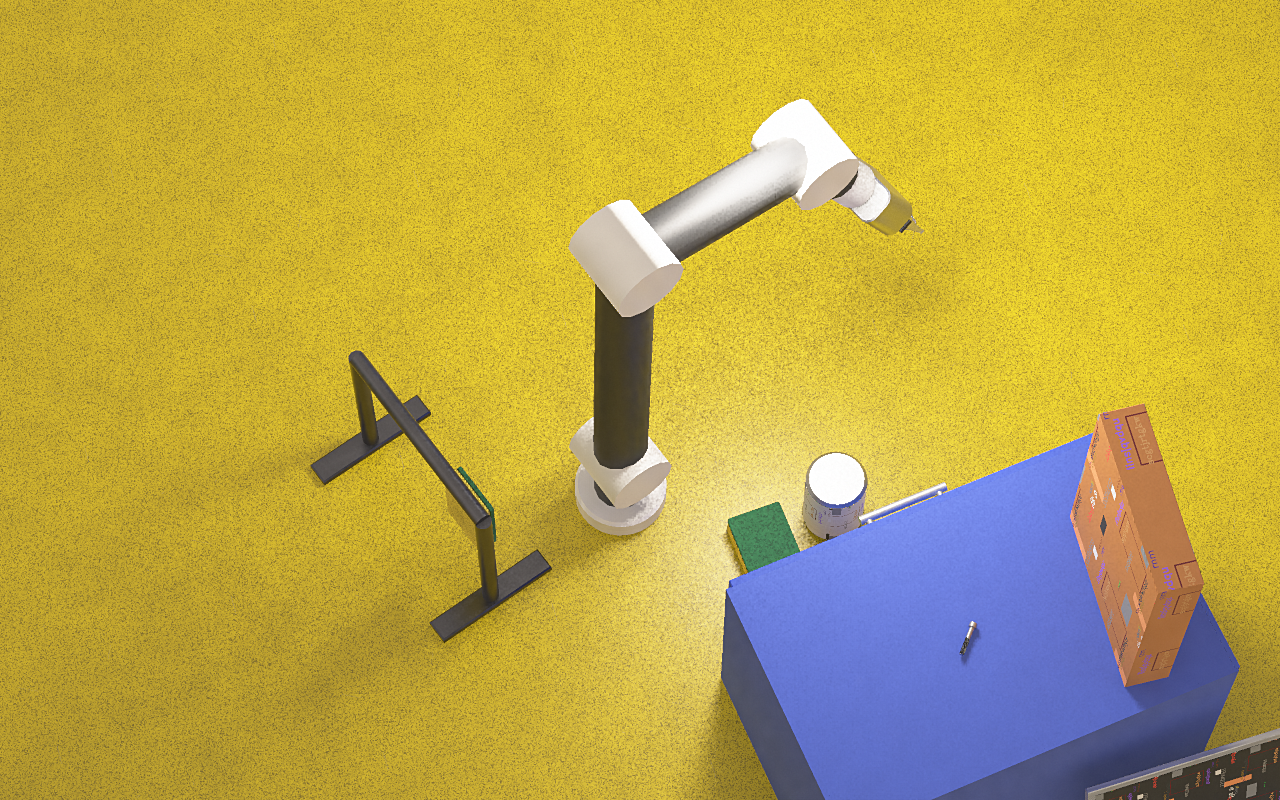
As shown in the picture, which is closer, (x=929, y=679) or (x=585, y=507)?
(x=929, y=679)

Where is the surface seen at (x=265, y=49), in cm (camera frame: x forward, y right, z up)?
(477.6, -48.5, 45.4)

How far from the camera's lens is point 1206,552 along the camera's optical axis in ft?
14.73

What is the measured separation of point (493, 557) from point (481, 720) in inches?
8.33

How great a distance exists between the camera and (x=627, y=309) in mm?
3925

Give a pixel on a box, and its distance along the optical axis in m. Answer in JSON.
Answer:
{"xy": [1135, 545], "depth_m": 3.893}

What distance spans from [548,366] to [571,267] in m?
0.14

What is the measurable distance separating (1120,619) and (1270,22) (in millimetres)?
1081

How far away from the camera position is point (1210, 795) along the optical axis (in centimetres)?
422.5

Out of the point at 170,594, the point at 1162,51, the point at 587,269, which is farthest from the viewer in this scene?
the point at 1162,51

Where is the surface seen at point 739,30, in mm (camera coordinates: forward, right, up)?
(4786, 129, 479)

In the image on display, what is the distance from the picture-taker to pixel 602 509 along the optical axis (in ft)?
14.69

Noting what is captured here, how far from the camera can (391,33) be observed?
478.5 centimetres

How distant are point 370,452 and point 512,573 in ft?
0.78

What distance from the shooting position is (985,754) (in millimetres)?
4076

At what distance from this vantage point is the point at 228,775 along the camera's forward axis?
4.38 metres

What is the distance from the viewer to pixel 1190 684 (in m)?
4.11

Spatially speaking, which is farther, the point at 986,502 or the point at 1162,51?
the point at 1162,51
